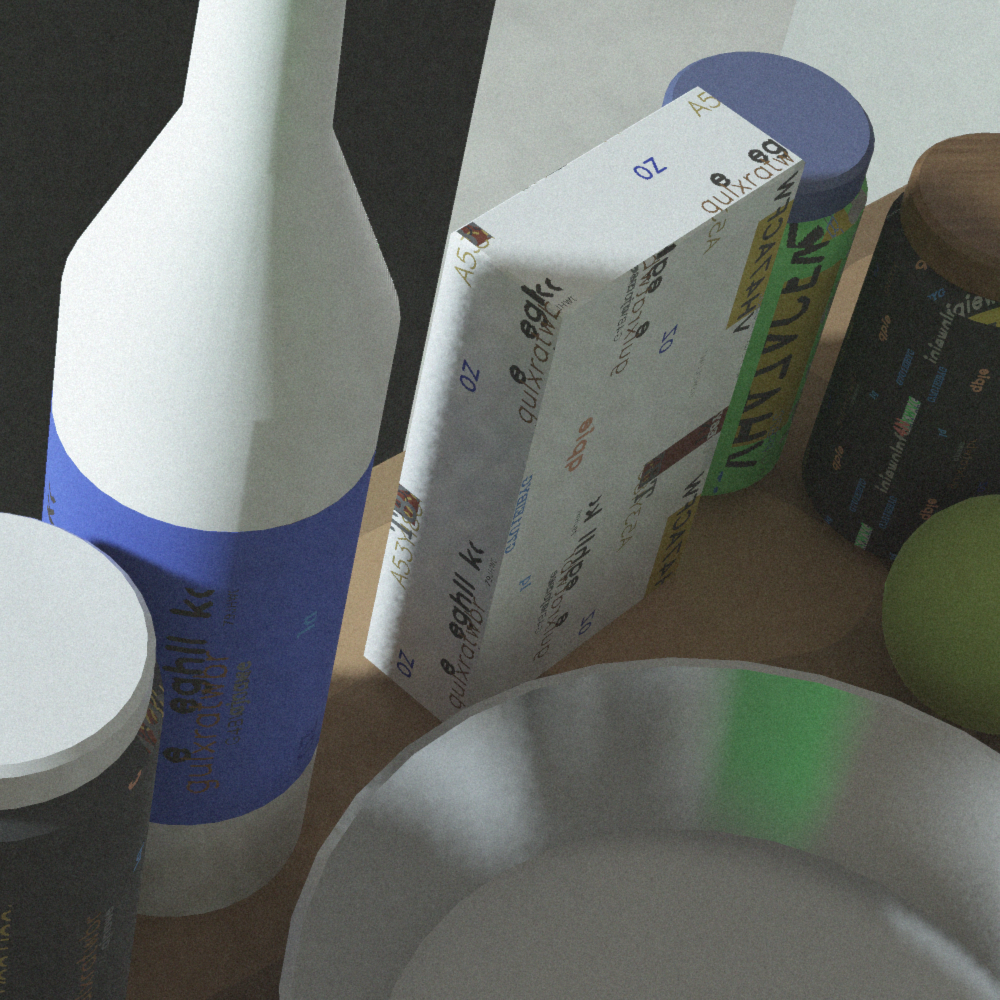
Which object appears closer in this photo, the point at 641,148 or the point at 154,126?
the point at 641,148

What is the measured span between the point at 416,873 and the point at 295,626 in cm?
10.0

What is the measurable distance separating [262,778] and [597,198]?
0.550 feet

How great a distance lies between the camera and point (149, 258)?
24.85 inches

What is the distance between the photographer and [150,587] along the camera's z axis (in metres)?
0.68

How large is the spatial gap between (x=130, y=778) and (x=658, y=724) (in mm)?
201

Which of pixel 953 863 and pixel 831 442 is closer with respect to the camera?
pixel 953 863

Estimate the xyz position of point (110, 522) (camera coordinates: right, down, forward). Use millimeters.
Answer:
(-88, 5, 673)

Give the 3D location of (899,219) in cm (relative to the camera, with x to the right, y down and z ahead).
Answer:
(11.4, -8.0, 84.5)

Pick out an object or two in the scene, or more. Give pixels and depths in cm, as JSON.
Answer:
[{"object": "box", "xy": [575, 399], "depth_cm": 74.9}]

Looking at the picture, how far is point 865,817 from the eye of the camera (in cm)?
81.2

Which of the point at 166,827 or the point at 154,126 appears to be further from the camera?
the point at 154,126

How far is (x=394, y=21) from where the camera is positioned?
1347 mm

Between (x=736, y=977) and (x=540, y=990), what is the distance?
54 millimetres

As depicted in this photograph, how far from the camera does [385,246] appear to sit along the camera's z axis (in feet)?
4.81

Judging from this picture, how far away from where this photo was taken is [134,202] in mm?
635

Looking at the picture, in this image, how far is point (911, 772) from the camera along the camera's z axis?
80.6 cm

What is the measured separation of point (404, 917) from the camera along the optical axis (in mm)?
769
